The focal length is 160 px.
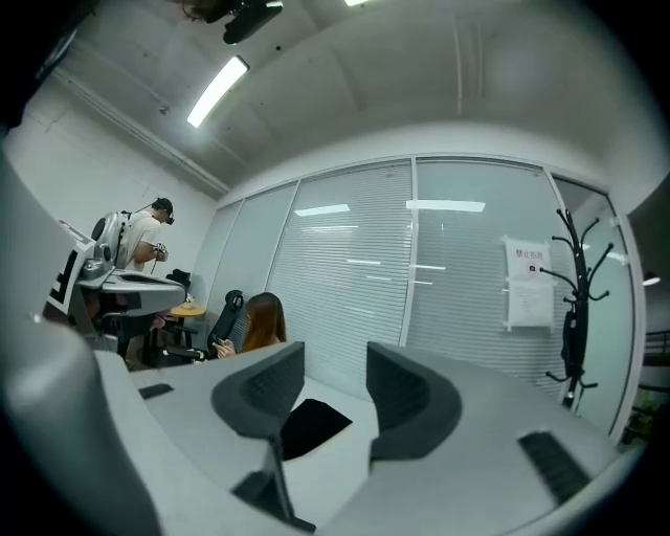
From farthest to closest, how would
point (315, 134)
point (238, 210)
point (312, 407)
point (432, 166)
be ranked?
1. point (238, 210)
2. point (315, 134)
3. point (432, 166)
4. point (312, 407)

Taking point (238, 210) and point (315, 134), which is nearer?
point (315, 134)

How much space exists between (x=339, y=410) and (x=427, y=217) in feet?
3.658

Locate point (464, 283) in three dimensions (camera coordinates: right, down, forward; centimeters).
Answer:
(64.7, 8.7, 65.5)

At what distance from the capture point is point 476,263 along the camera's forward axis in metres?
0.645

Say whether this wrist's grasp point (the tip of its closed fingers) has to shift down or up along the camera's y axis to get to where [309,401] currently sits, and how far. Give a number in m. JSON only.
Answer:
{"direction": "down", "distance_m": 0.556}

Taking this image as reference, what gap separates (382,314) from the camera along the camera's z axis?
79.7 cm

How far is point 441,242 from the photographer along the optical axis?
75.9 centimetres

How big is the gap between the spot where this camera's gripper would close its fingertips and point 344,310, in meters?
0.818

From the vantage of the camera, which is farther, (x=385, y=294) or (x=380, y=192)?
(x=380, y=192)

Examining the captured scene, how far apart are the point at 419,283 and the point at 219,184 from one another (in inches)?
127.14

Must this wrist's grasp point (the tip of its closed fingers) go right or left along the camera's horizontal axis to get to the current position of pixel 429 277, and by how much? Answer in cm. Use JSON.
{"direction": "right", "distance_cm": 49.8}

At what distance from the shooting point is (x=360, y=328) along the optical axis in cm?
82.6

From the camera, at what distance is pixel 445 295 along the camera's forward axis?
684 mm

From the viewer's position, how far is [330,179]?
128.6 centimetres

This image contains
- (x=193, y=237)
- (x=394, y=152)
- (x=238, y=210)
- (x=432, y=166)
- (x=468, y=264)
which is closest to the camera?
(x=468, y=264)

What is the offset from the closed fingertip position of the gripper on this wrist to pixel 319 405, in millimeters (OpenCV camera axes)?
(-59, 558, 445)

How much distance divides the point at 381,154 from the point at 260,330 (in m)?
1.526

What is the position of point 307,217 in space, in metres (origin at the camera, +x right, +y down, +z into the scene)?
(-0.230, -0.404, 1.262)

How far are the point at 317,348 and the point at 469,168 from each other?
1.548 m

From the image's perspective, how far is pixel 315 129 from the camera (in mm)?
1709

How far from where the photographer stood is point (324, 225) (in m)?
1.152

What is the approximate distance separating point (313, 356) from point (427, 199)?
1204 millimetres

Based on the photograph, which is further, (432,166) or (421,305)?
(432,166)

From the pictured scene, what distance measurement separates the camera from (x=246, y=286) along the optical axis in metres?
1.357

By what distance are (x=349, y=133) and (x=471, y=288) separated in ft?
5.798

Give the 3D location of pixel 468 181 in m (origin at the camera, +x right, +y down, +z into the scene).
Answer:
(0.850, -0.537, 0.752)
